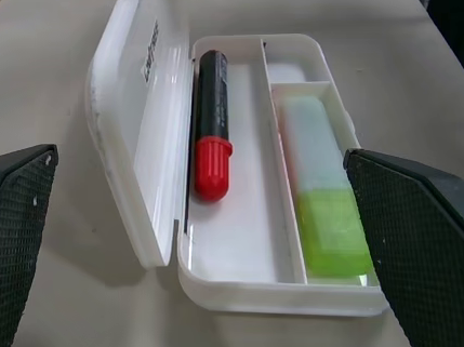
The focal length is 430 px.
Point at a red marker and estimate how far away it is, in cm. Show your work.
Pixel: (213, 148)
Edges: (196, 126), (227, 126)
Size in the image = 227 − 196 = 31 px
Actual size ≈ 1.6 cm
Depth = focal length × actual size / size in the image = 430 × 1.6 / 31 = 22.2 cm
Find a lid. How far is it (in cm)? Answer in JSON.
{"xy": [142, 68], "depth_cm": 14.7}
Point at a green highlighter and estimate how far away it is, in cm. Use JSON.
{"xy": [333, 243], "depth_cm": 16.6}
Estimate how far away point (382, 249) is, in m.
0.086
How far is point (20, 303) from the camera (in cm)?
7.8
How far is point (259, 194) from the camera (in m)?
0.201
